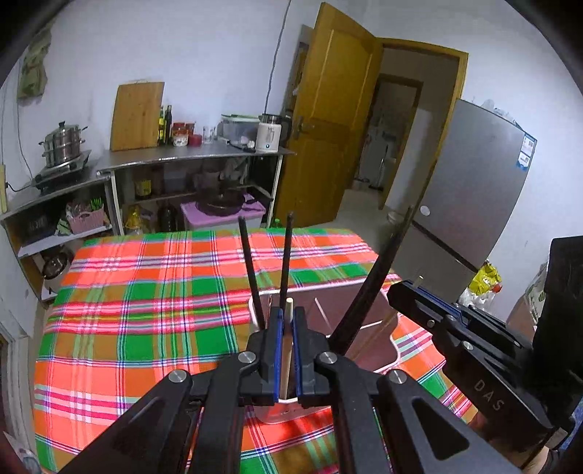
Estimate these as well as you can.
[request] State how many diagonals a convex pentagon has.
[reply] Five diagonals.
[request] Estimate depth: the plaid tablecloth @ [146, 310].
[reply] Around 28.7 centimeters
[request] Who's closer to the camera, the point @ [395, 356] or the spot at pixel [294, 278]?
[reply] The point @ [395, 356]
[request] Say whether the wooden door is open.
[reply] Yes, it's open.
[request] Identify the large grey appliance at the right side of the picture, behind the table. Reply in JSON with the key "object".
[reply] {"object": "refrigerator"}
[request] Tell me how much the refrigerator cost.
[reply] Can't tell from the photo.
